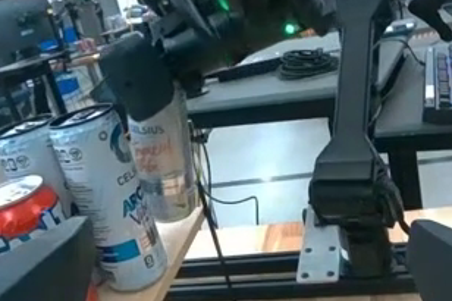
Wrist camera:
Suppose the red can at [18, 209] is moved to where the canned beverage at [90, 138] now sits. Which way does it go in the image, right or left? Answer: Right.
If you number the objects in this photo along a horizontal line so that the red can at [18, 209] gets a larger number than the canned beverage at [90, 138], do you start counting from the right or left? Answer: Right.
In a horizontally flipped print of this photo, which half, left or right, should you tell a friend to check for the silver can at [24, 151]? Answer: Right.
